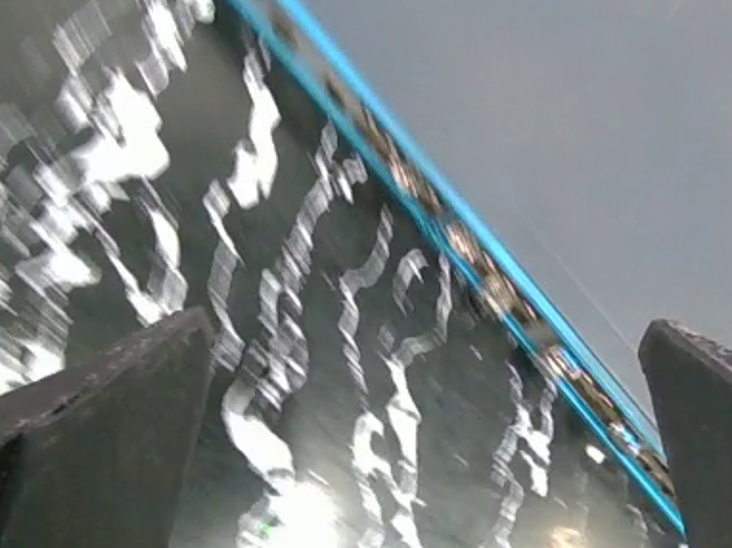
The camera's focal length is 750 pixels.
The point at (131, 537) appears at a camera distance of 11.6 cm.
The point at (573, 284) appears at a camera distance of 32.0 cm.
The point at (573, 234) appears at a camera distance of 32.6 cm.
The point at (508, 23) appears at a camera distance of 34.3 cm.
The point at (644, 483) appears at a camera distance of 34.9 cm.
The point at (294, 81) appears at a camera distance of 35.3 cm.
